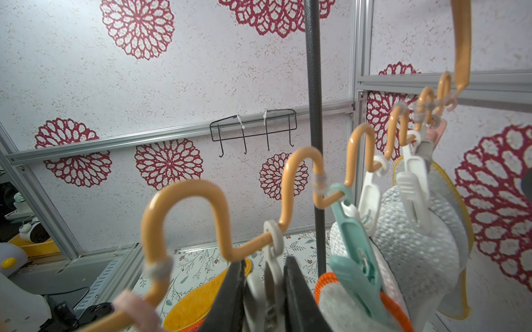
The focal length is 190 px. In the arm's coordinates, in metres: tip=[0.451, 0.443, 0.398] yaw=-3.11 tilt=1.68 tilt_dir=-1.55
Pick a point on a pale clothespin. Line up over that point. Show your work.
Pale clothespin: at (271, 275)
Going straight down, the gripper lands at: (265, 268)
Offset right in the picture ≈ 0.004 m
Offset up in the picture ≈ -0.009 m
Picture right, in the arm's axes = (cos(yaw), sin(yaw)) = (cos(-3.11), sin(-3.11)) = (-1.000, -0.032)
Picture up, in the arm's axes = (-sin(yaw), cos(yaw)) = (0.032, -1.000)
Move = offset right × picture right + offset up × picture up = 0.004 × (-1.000, -0.032) + (-0.009) × (0.032, -1.000) = (-0.004, 0.009) m
Target = tip + move = (0.451, 0.443) + (-0.004, 0.009) = (0.447, 0.452) m
Distance to move = √((-0.004)² + 0.009²) = 0.010 m
Already lined up (within 0.02 m)? 0.010 < 0.02, so yes
